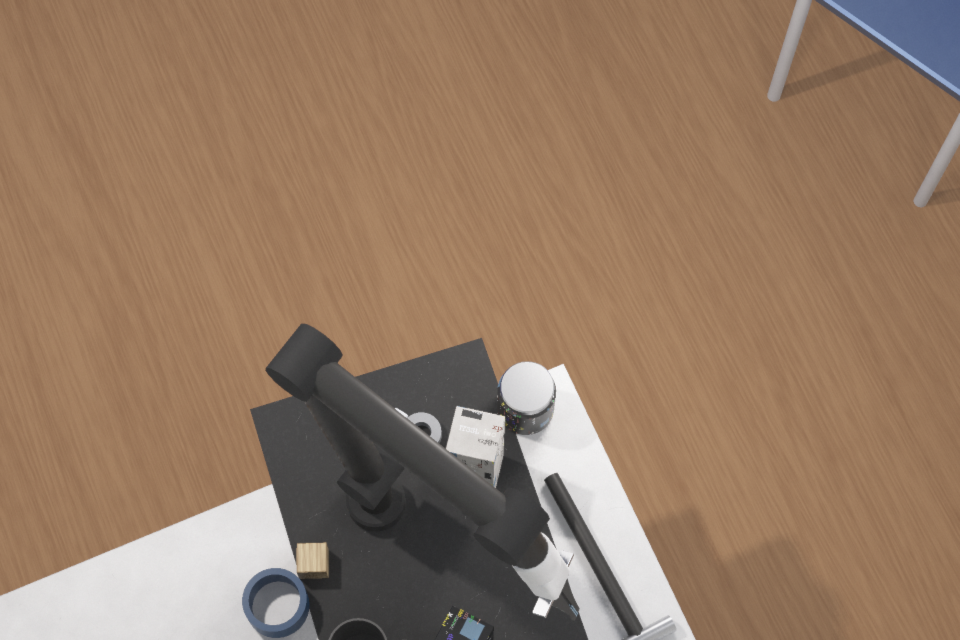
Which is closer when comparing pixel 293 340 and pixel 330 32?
pixel 293 340

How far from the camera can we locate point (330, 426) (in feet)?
7.811

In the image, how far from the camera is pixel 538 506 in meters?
2.260

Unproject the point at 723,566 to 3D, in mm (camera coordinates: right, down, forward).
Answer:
(467, 472, 3398)

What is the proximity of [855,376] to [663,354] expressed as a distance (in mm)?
384

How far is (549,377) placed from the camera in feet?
8.837

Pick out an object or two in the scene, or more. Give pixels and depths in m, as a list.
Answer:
- box [478,441]: 2.563 m
- cube [312,560]: 2.655 m

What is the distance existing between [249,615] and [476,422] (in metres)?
0.445

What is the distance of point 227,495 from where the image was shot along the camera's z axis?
345.0cm

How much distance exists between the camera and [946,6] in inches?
130.57

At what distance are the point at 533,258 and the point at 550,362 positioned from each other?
0.229 meters

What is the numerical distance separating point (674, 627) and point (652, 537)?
78.1 cm

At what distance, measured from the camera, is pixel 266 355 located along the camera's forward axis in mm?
3555

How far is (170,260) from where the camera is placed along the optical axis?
3.630 metres

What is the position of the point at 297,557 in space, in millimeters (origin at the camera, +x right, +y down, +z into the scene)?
(-273, 356, 2656)

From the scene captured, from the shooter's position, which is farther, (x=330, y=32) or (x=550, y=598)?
(x=330, y=32)

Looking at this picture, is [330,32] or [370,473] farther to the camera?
[330,32]

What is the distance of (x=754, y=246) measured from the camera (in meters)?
3.641
